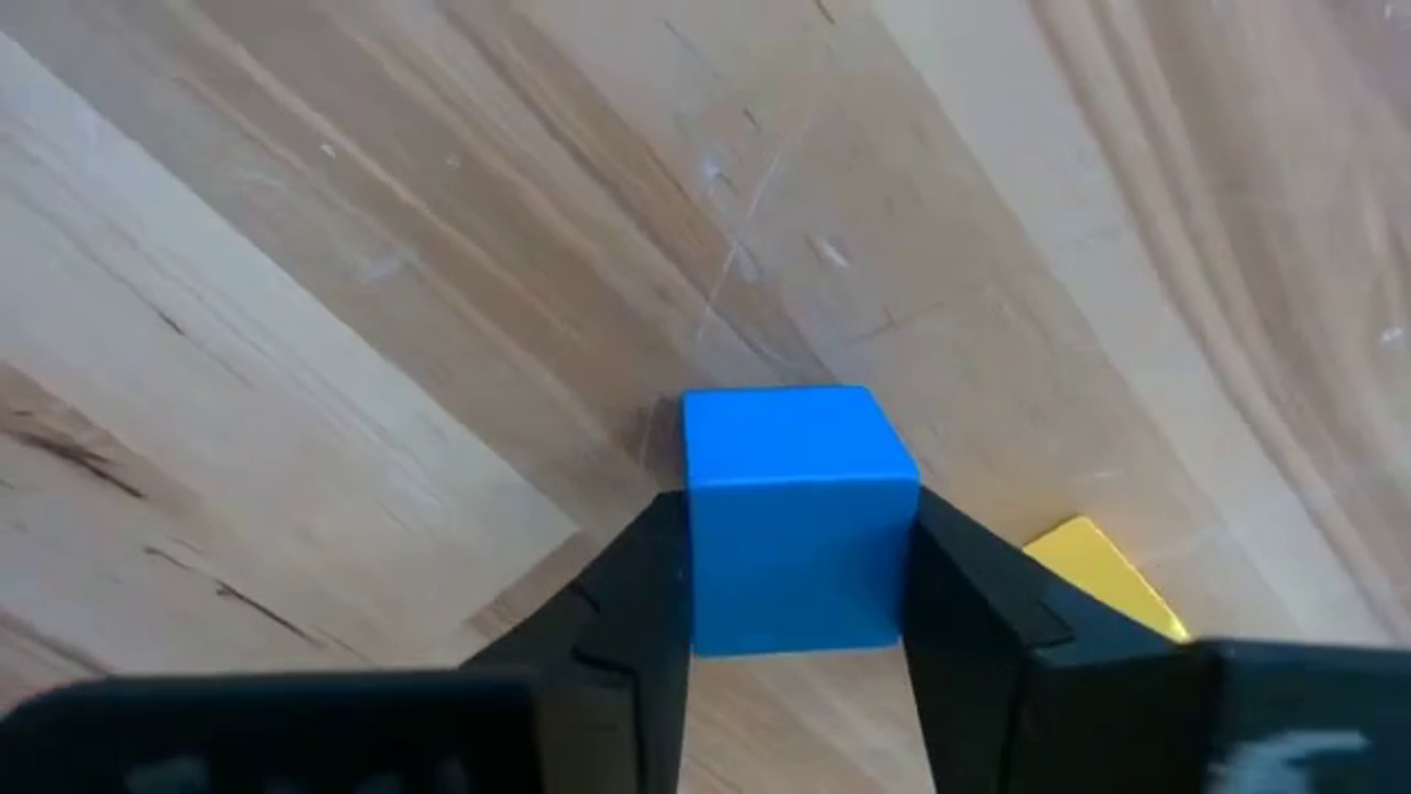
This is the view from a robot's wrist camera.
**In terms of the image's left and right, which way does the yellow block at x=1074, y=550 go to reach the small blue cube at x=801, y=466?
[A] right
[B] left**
[B]

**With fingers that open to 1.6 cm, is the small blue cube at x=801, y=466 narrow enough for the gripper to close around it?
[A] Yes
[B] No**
[B]

